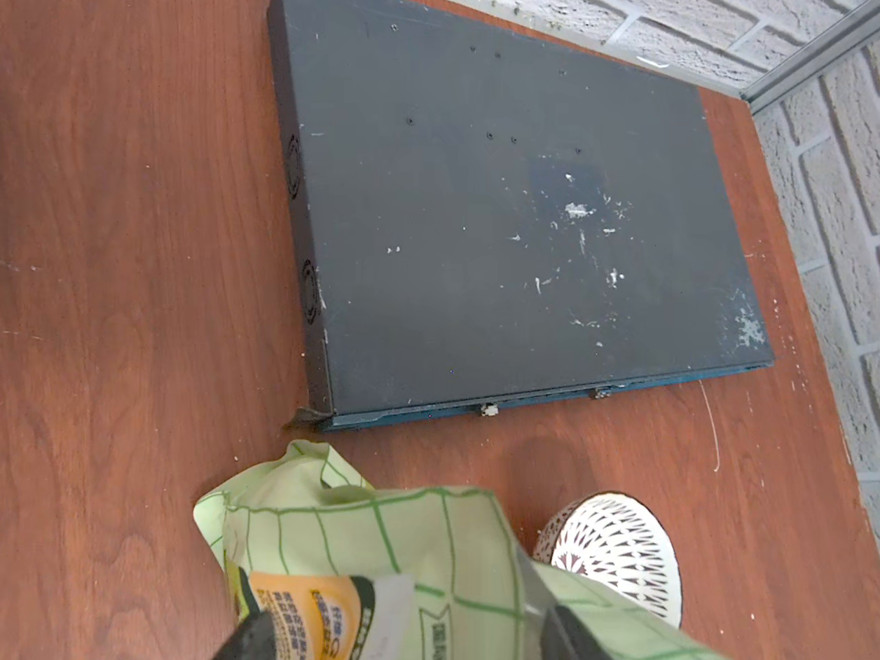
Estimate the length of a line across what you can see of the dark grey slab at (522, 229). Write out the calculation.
Real size ≈ 27.9 cm
Edges: (497, 28), (544, 397)
Size in the image = √((544 − 497)² + (397 − 28)²) = 372 px
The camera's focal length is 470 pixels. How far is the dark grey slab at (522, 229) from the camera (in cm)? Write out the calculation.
Distance from the camera = focal length × real size / size in the image = 470 × 27.9 / 372 = 35.2 cm
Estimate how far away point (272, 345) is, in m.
0.296
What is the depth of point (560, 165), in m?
0.376
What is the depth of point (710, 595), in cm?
40.7
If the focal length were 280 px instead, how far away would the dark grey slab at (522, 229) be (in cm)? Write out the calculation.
Distance from the camera = focal length × real size / size in the image = 280 × 27.9 / 372 = 21.0 cm
